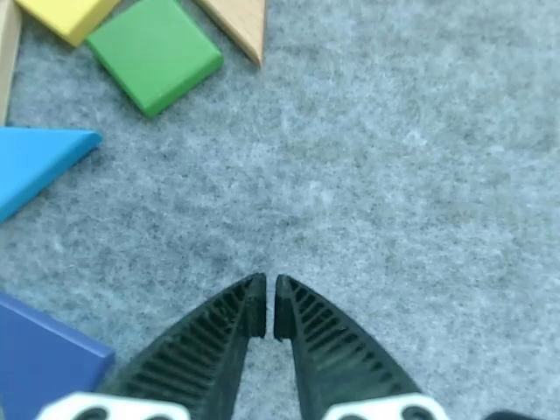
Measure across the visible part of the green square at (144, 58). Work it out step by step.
Physical size ≈ 3.4 cm
Endpoints: (116, 79), (194, 22)
Size in the image = √((194 − 116)² + (79 − 22)²) = 97 px
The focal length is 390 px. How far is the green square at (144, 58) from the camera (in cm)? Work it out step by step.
Depth = focal length × physical size ÷ size in the image = 390 × 3.4 ÷ 97 = 13.7 cm
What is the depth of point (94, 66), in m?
0.147
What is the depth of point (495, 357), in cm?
13.9
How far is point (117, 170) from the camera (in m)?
0.141
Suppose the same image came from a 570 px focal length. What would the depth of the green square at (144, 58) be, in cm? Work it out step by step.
Depth = focal length × physical size ÷ size in the image = 570 × 3.4 ÷ 97 = 20.0 cm
